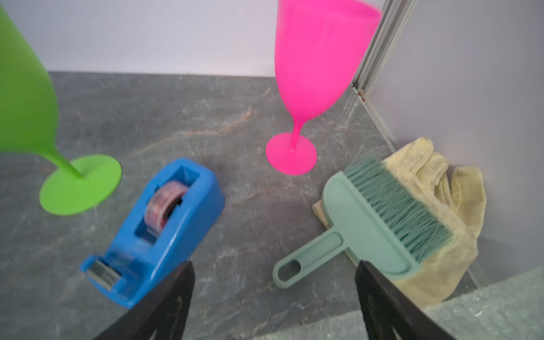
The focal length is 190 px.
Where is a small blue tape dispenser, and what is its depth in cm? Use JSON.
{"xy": [148, 249], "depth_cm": 15.5}
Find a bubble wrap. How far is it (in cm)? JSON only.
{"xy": [499, 319], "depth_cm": 16.1}
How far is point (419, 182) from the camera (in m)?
0.26
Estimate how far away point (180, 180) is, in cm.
18.8
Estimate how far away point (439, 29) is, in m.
0.29
